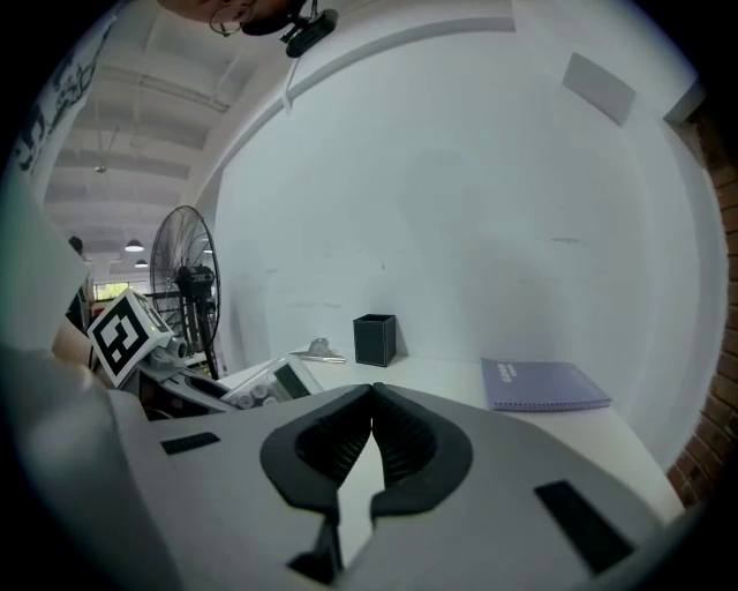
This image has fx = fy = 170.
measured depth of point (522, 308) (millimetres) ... 337
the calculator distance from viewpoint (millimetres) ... 168
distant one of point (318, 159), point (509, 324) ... point (318, 159)
